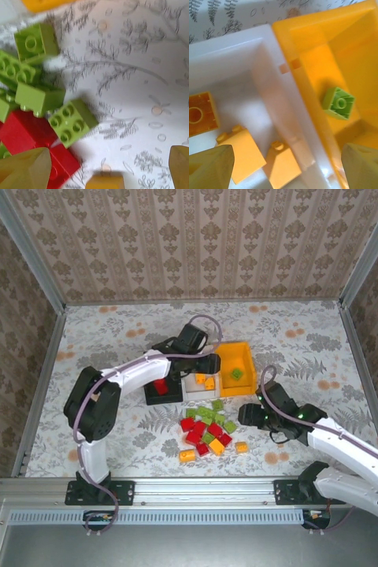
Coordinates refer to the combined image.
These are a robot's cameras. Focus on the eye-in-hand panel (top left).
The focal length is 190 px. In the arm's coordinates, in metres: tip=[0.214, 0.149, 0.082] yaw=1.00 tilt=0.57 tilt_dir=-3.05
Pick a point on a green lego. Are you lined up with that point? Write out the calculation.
Green lego: at (73, 122)
Where the gripper would land: (139, 125)
Offset right in the image ≈ -0.054 m
Offset up in the image ≈ 0.003 m
Image right, in the arm's axes = (cos(yaw), sin(yaw)) = (cos(1.00), sin(1.00)) = (0.540, 0.841)
Image up, in the arm's axes = (-sin(yaw), cos(yaw)) = (-0.841, 0.540)
Move = offset right × image right + offset up × image up = -0.054 × (0.540, 0.841) + 0.003 × (-0.841, 0.540) = (-0.032, -0.044) m
New position = tip + move = (0.214, 0.149) + (-0.032, -0.044) = (0.182, 0.105) m
Distance to move = √((-0.032)² + (-0.044)²) = 0.054 m
Lined up (within 0.02 m)? 0.054 ≥ 0.02, so no
